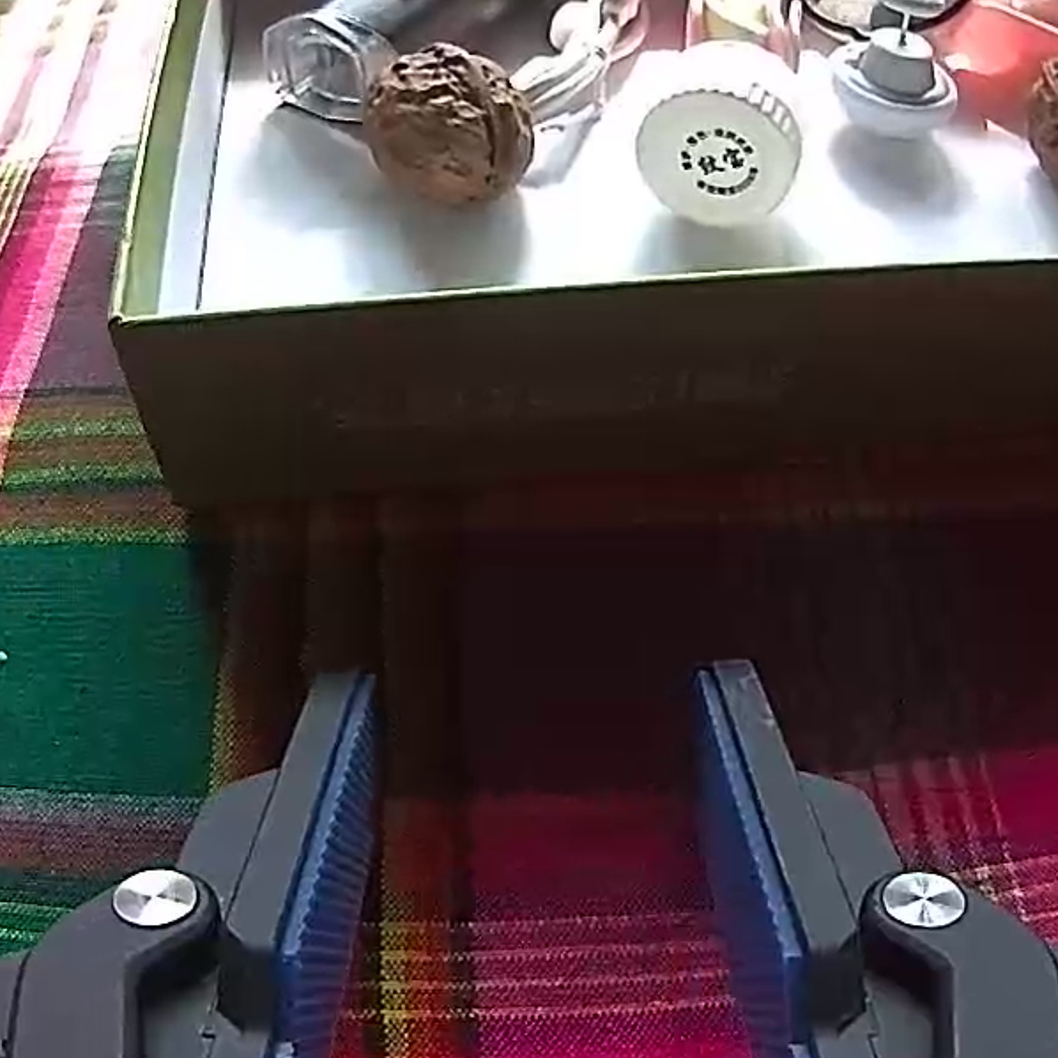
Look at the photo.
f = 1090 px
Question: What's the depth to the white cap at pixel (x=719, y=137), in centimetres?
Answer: 17.0 cm.

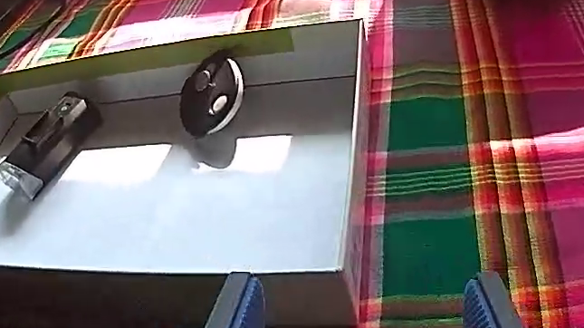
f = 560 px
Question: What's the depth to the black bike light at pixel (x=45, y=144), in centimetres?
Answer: 26.9 cm.

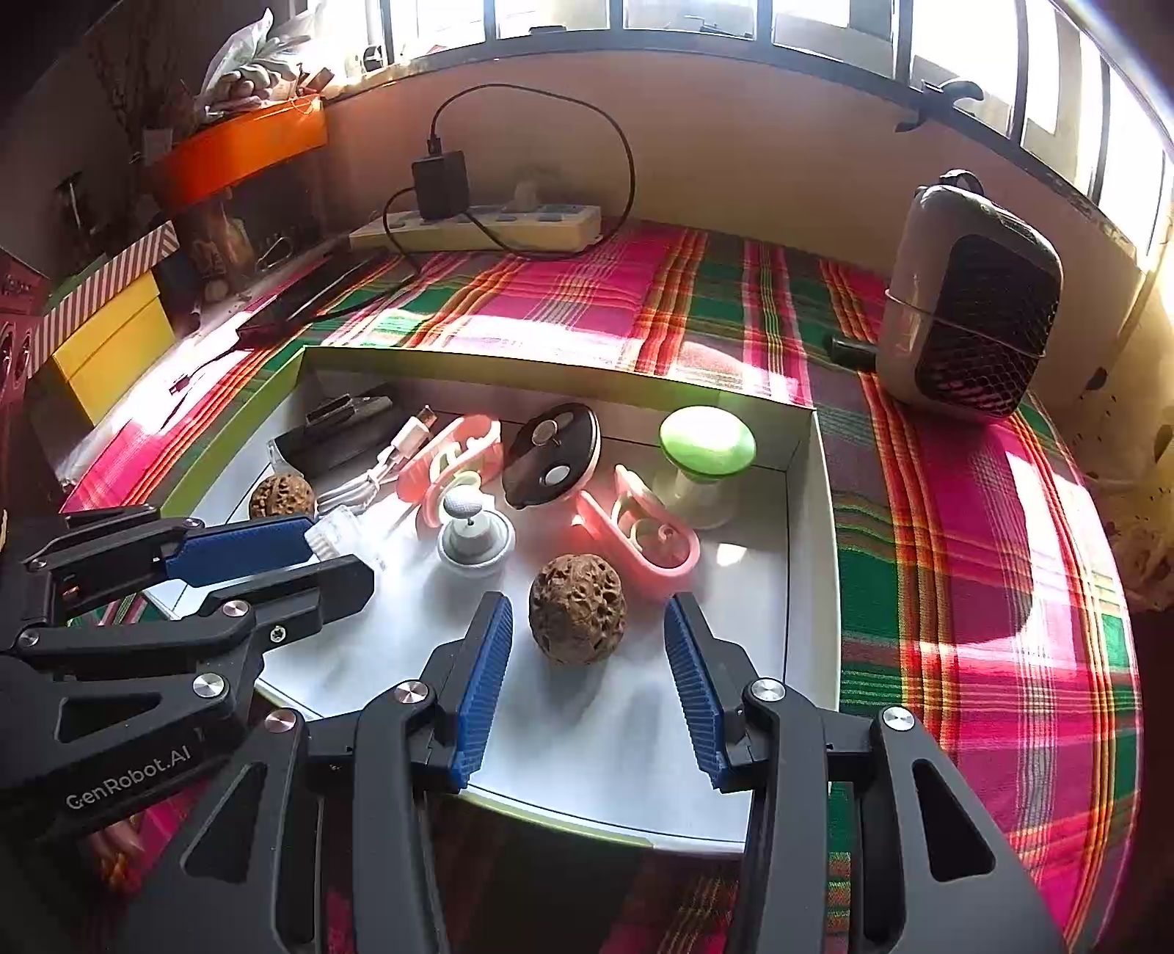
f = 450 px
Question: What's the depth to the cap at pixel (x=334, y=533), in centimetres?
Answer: 12.9 cm.

